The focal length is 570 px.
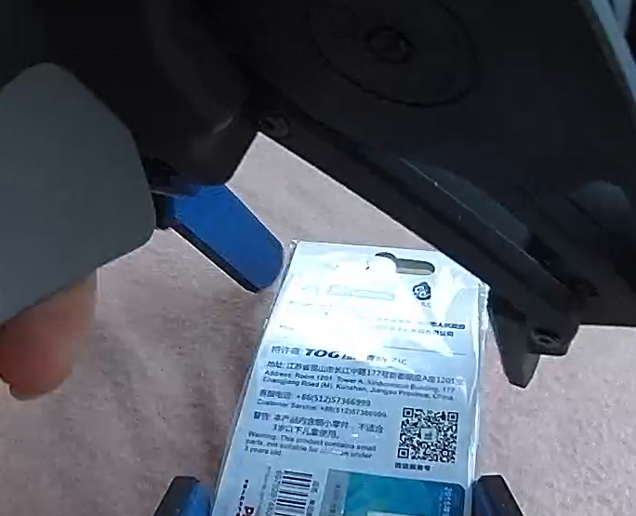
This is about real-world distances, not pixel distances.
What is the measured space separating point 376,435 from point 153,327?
0.08 meters

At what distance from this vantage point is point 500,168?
5.6 cm

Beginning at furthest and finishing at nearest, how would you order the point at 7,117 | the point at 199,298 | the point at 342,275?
the point at 199,298 → the point at 342,275 → the point at 7,117

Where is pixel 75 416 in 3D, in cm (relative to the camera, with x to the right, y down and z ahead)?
(-6.3, 3.9, 13.5)

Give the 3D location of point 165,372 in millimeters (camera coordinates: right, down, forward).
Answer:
(-42, 31, 152)

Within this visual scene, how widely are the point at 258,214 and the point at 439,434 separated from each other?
12.4 cm

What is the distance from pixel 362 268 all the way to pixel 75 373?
0.273 ft

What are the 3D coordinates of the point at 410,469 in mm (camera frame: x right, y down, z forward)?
(19, 43, 110)

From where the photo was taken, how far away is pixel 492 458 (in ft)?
0.49

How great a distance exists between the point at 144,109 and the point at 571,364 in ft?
0.58

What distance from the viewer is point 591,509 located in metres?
0.14

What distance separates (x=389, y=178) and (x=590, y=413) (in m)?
0.13

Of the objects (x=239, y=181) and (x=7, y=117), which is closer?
(x=7, y=117)

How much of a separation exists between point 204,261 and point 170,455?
2.90 inches

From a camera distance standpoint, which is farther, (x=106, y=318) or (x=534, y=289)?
(x=106, y=318)

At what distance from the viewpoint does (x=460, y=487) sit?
0.349 ft

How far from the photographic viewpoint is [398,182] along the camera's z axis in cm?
7.9

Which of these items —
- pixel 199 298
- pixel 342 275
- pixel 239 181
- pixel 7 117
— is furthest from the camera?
pixel 239 181

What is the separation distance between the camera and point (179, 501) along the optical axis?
0.10 metres

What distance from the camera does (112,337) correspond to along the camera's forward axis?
0.16 meters

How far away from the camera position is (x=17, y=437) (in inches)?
4.97

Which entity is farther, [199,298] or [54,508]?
[199,298]

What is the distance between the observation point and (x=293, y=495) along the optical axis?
0.11 metres
